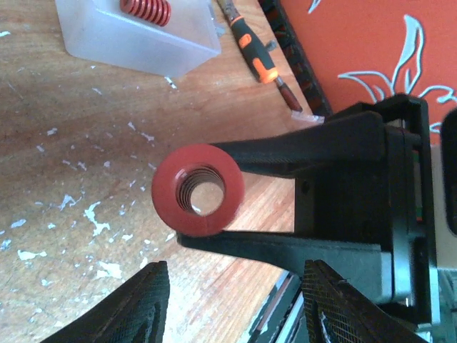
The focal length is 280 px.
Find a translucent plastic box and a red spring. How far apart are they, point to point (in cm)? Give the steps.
Translucent plastic box: pixel (101, 33), depth ≈ 23.0 cm
Red spring: pixel (154, 11), depth ≈ 31.6 cm
Offset across the image ≈ 7.3 cm
Depth offset = 31.6 - 23.0 = 8.6 cm
Distance = sqrt(offset across the image^2 + depth offset^2) = sqrt(7.3^2 + 8.6^2) = 11.3 cm
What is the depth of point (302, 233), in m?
0.156
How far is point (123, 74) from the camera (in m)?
0.292
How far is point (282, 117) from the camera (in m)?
0.526
